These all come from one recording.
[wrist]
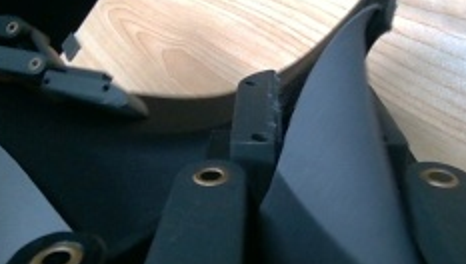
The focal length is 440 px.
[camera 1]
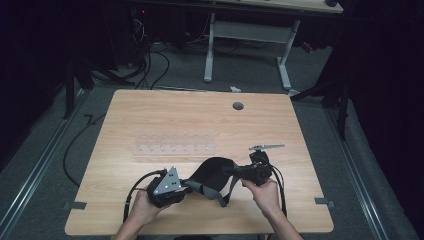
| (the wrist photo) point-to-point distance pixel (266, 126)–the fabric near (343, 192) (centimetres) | 2.2 |
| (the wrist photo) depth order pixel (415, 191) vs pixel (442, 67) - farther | pixel (442, 67) |
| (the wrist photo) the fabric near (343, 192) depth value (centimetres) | 7.3 |
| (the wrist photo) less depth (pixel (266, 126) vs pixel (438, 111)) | pixel (266, 126) |
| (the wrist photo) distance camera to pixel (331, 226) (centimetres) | 7.1 |
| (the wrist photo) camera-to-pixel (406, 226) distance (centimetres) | 7.0 |
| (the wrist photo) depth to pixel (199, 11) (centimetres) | 36.2 |
